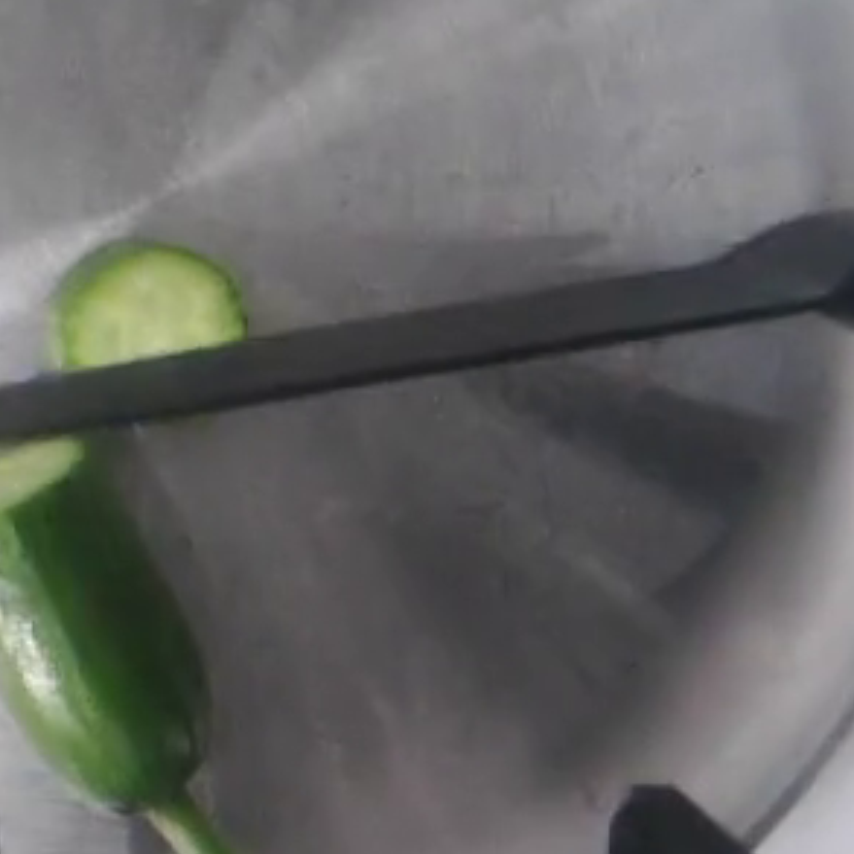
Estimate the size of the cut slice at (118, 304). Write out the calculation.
Real span ≈ 2.7 cm
Edge pixels: (50, 316), (236, 285)
Span in the image = √((236 - 50)² + (316 - 285)²) = 189 px
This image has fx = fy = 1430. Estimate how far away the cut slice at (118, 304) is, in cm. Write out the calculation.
Distance = focal length × real span / span in the image = 1430 × 2.7 / 189 = 20.4 cm
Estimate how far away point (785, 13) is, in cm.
22.8
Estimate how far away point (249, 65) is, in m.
0.215
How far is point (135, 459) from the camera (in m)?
0.213
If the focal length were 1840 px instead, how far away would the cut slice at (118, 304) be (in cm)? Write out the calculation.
Distance = focal length × real span / span in the image = 1840 × 2.7 / 189 = 26.3 cm
